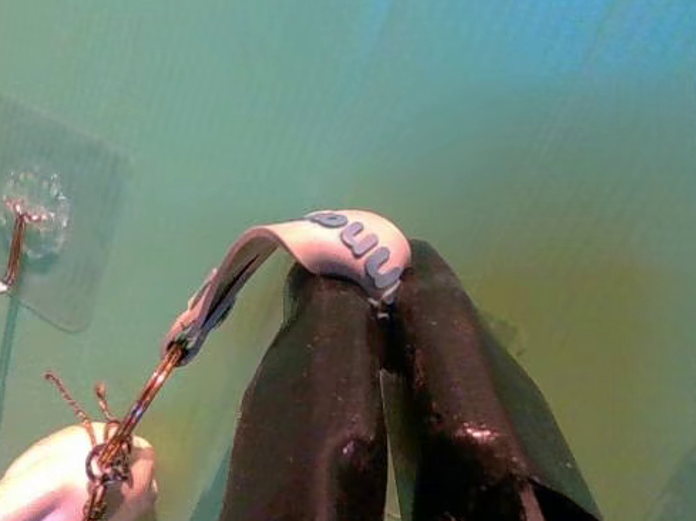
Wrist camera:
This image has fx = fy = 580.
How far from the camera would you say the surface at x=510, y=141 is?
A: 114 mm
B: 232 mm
A

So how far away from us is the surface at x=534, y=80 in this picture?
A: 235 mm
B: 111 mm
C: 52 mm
B

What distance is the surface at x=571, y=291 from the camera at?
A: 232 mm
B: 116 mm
B

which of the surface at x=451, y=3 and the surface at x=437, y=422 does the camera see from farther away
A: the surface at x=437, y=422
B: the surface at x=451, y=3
B

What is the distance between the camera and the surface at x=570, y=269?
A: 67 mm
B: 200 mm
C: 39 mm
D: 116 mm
D

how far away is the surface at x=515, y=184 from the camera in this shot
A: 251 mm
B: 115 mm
B

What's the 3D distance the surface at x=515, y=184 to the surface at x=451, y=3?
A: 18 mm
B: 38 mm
B

